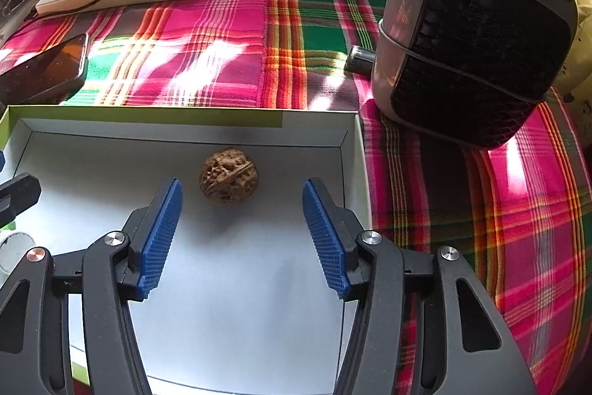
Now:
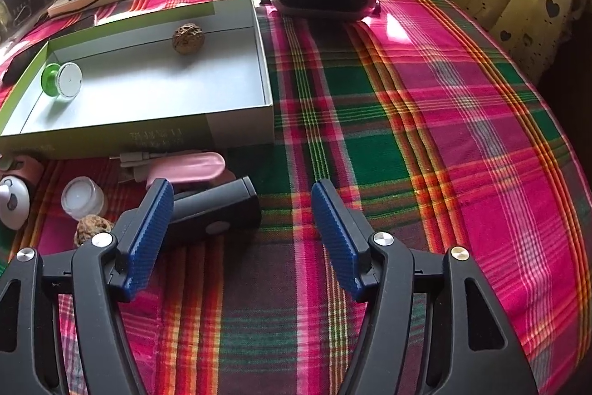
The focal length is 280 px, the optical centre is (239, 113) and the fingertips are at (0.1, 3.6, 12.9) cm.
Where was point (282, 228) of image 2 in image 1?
out of view
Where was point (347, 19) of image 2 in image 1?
[470, 147]
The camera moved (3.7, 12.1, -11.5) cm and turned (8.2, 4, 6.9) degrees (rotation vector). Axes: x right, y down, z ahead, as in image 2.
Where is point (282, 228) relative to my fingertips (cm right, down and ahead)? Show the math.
Match in image 1: out of view, so can't triangulate
Depth ≈ 13.7 cm
Right of the camera ≈ 2.3 cm
Down from the camera ≈ 6.0 cm
From the fingertips = (right, down, depth) − fingertips = (2.3, 6.0, 13.7) − (0.1, 3.6, 12.9) = (2.2, 2.4, 0.8) cm
Between the fingers? no
